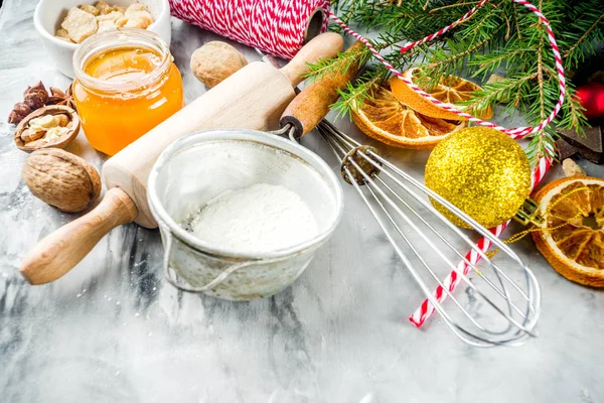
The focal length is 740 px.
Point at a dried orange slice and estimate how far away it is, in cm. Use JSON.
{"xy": [401, 123], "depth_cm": 46.1}
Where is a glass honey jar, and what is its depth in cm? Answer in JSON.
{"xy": [124, 87], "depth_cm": 40.8}
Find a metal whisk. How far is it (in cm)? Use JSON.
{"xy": [441, 249], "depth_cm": 43.5}
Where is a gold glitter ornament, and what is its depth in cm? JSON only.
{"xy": [479, 175], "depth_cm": 39.2}
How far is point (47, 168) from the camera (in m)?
0.401
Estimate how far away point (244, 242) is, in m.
0.380
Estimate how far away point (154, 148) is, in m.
0.399
